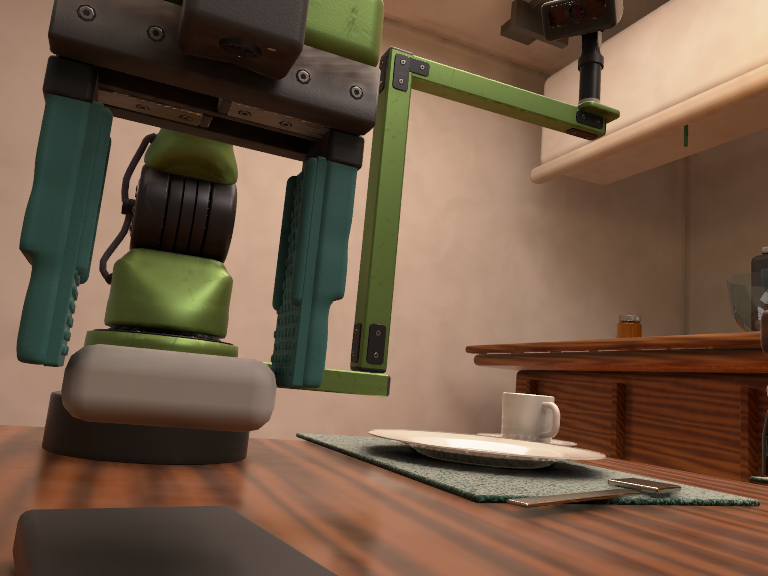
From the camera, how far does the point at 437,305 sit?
4653 mm

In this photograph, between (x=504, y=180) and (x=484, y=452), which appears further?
(x=504, y=180)

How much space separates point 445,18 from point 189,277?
15.249 ft

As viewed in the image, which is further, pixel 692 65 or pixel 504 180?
pixel 504 180

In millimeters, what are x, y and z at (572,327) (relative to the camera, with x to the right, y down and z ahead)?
(1560, 327, 5162)

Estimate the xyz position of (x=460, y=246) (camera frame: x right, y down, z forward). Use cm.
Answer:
(58.8, -31.9, 479.5)

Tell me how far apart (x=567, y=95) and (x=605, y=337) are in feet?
6.773

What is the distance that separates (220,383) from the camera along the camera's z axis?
180 millimetres

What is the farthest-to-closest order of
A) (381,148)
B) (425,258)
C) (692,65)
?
(425,258) > (692,65) > (381,148)

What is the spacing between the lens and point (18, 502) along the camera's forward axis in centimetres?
31.5

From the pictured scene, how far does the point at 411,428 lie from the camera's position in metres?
4.454

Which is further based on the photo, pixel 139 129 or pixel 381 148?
pixel 139 129

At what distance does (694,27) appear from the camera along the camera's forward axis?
349.9 cm

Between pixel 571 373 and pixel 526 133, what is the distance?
7.628 ft

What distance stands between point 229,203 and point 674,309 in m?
5.824

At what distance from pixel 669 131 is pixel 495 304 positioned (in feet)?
5.977

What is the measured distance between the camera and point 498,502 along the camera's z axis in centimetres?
44.3

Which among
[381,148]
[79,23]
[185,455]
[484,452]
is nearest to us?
[79,23]

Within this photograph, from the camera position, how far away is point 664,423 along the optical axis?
10.008 ft

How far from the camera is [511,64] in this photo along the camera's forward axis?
5.201 meters

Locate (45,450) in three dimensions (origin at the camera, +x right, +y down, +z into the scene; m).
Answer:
(-0.273, 0.131, 0.502)

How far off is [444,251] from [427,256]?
15.5 cm

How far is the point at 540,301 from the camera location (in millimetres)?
5054
